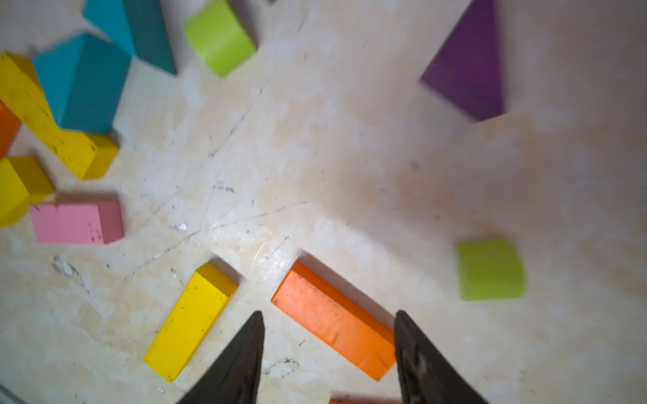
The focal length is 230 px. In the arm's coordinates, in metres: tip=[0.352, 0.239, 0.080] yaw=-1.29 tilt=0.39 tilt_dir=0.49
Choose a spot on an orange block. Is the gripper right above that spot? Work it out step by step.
Orange block: at (329, 314)
Where the gripper would land: (333, 269)
Error right in the picture ≈ -0.002 m
Error up in the picture ≈ -0.023 m
Picture right, in the arm's axes = (cos(yaw), sin(yaw)) = (cos(-1.29), sin(-1.29)) = (0.277, -0.961)
Picture up, in the arm's axes = (-sin(yaw), cos(yaw)) = (0.961, 0.277)
Move = error right × picture right + error up × picture up = -0.002 × (0.277, -0.961) + (-0.023) × (0.961, 0.277) = (-0.023, -0.004) m
Target = tip + move = (0.352, 0.239) + (-0.023, -0.004) = (0.329, 0.235) m
Distance to move = √((-0.023)² + (-0.004)²) = 0.023 m
Lined up (within 0.02 m)? 0.023 ≥ 0.02, so no
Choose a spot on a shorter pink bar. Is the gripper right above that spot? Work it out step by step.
Shorter pink bar: at (66, 223)
Where the gripper would land: (333, 269)
Error right in the picture ≈ -0.195 m
Error up in the picture ≈ 0.027 m
Picture right, in the arm's axes = (cos(yaw), sin(yaw)) = (cos(-1.29), sin(-1.29)) = (0.277, -0.961)
Picture up, in the arm's axes = (-sin(yaw), cos(yaw)) = (0.961, 0.277)
Move = error right × picture right + error up × picture up = -0.195 × (0.277, -0.961) + 0.027 × (0.961, 0.277) = (-0.028, 0.195) m
Target = tip + move = (0.352, 0.239) + (-0.028, 0.195) = (0.324, 0.434) m
Distance to move = √((-0.028)² + 0.195²) = 0.197 m
Lined up (within 0.02 m)? 0.197 ≥ 0.02, so no
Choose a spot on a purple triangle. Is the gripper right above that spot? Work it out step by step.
Purple triangle: at (463, 70)
Where the gripper would land: (333, 269)
Error right in the picture ≈ 0.062 m
Error up in the picture ≈ 0.107 m
Picture right, in the arm's axes = (cos(yaw), sin(yaw)) = (cos(-1.29), sin(-1.29)) = (0.277, -0.961)
Picture up, in the arm's axes = (-sin(yaw), cos(yaw)) = (0.961, 0.277)
Move = error right × picture right + error up × picture up = 0.062 × (0.277, -0.961) + 0.107 × (0.961, 0.277) = (0.120, -0.030) m
Target = tip + move = (0.352, 0.239) + (0.120, -0.030) = (0.472, 0.209) m
Distance to move = √(0.120² + (-0.030)²) = 0.124 m
Lined up (within 0.02 m)? 0.124 ≥ 0.02, so no
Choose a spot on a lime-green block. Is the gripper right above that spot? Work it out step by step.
Lime-green block: at (219, 38)
Where the gripper would land: (333, 269)
Error right in the picture ≈ -0.067 m
Error up in the picture ≈ 0.134 m
Picture right, in the arm's axes = (cos(yaw), sin(yaw)) = (cos(-1.29), sin(-1.29)) = (0.277, -0.961)
Picture up, in the arm's axes = (-sin(yaw), cos(yaw)) = (0.961, 0.277)
Move = error right × picture right + error up × picture up = -0.067 × (0.277, -0.961) + 0.134 × (0.961, 0.277) = (0.110, 0.102) m
Target = tip + move = (0.352, 0.239) + (0.110, 0.102) = (0.462, 0.341) m
Distance to move = √(0.110² + 0.102²) = 0.150 m
Lined up (within 0.02 m)? 0.150 ≥ 0.02, so no
